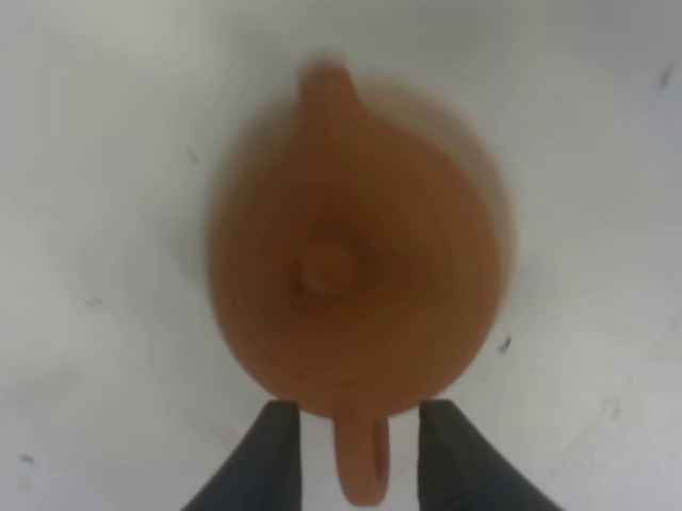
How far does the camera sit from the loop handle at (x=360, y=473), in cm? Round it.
I'd say 26 centimetres.
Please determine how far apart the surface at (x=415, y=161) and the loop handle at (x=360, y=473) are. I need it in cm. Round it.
It comes to 13 centimetres.
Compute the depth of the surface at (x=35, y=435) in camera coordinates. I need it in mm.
The surface at (x=35, y=435) sits about 285 millimetres away.
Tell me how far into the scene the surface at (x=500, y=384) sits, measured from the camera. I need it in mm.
Somewhere near 252 millimetres.
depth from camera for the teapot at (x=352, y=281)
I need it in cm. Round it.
Roughly 24 centimetres from the viewpoint.
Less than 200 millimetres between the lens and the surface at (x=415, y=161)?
nope
